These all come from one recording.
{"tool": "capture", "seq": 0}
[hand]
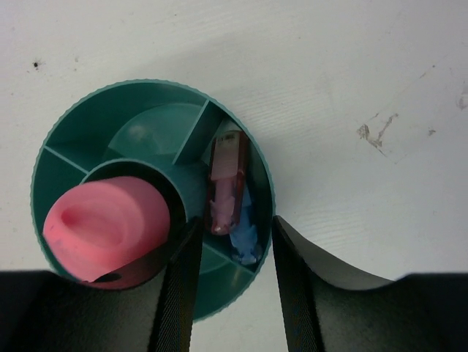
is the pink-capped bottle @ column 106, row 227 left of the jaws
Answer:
Yes
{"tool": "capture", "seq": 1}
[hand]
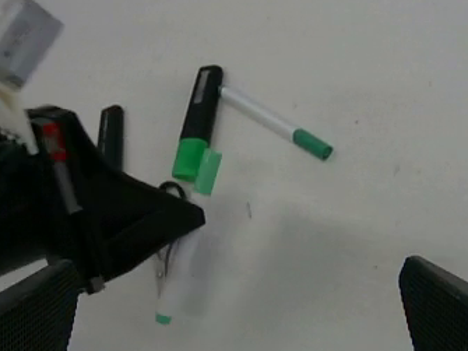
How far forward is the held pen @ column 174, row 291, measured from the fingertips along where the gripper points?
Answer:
Around 13.1cm
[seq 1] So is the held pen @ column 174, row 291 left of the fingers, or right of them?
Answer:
Left
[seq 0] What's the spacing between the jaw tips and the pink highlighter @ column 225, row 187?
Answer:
Around 2.7cm
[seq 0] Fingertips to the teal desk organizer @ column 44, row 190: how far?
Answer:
Around 12.4cm
